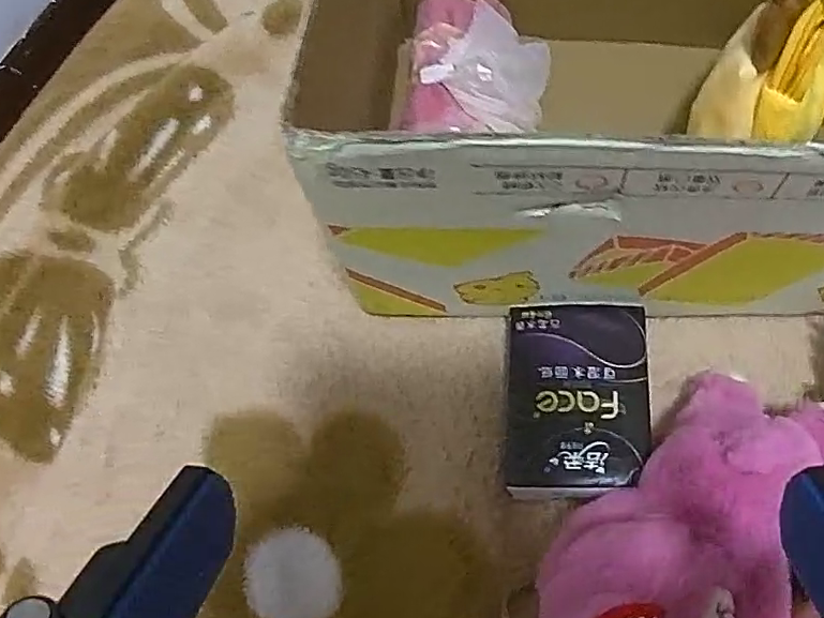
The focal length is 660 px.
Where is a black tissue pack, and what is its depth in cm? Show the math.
Location: (578, 405)
Opposite edges: (577, 304), (577, 497)
Size in the image = 497 - 304 = 193 px
Actual size: about 6.6 cm
Distance from the camera = focal length * actual size / size in the image = 660 * 6.6 / 193 = 22.6 cm
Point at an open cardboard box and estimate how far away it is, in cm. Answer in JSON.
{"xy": [690, 217], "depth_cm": 17.4}
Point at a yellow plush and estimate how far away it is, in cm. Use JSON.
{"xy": [787, 57], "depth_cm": 21.0}
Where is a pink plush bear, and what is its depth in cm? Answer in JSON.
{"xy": [679, 549], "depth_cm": 15.7}
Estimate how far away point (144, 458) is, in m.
0.213
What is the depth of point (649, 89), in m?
0.289
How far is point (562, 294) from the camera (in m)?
0.222
